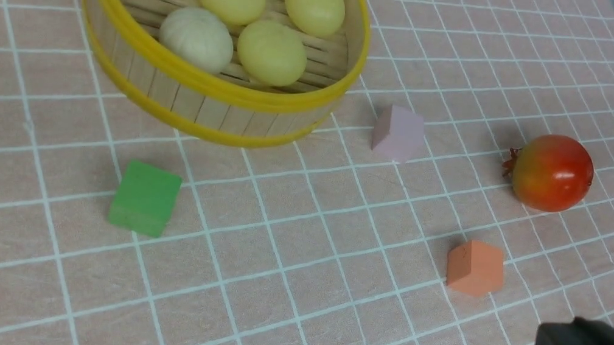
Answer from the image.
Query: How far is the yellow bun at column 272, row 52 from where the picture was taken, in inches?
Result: Close to 16.1 in.
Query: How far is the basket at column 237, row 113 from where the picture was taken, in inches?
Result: Close to 15.8 in.
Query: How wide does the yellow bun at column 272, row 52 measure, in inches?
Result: Best guess: 2.1 in.
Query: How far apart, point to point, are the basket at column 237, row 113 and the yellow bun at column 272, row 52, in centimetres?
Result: Best guess: 5.4 cm.
